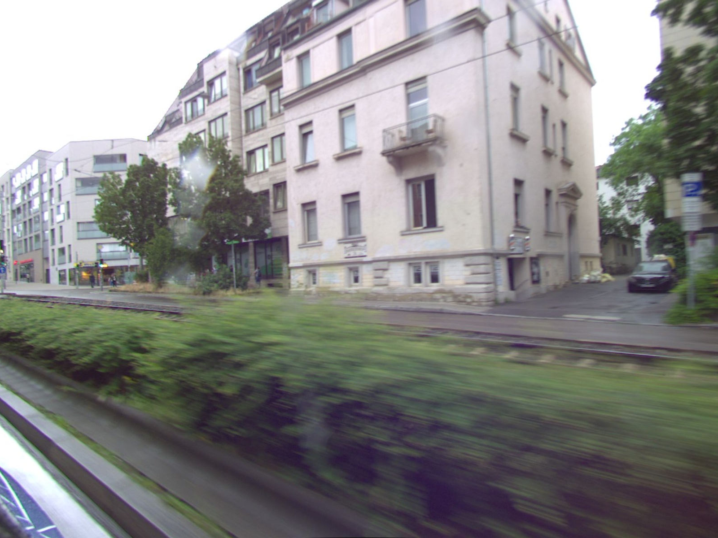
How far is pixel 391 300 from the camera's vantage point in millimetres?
20518

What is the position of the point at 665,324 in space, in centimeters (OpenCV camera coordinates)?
(877, 154, 1269)

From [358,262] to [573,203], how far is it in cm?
1378

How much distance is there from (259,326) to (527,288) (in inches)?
519

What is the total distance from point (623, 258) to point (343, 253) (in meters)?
32.0

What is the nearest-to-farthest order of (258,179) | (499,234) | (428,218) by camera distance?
(499,234)
(428,218)
(258,179)

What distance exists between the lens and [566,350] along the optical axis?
316 inches

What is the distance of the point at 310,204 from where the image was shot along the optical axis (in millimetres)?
24483

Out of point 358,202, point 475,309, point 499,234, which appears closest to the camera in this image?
point 475,309

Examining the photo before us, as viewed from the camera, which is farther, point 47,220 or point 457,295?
point 47,220

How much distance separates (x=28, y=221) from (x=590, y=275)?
275 ft

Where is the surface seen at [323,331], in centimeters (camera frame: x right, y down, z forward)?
(-93, 162, 1199)

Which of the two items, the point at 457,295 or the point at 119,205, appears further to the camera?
the point at 119,205

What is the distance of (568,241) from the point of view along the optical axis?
2507cm

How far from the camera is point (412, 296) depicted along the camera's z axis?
19.7 metres

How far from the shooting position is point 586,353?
7.80 meters

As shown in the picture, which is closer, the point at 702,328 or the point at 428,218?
the point at 702,328

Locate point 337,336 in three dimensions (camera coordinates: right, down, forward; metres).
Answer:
(-0.54, 1.71, 11.53)

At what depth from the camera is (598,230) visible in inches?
1224

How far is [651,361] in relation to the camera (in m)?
7.16

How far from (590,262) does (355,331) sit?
75.9ft

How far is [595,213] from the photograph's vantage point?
30542 millimetres

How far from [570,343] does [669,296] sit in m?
13.8
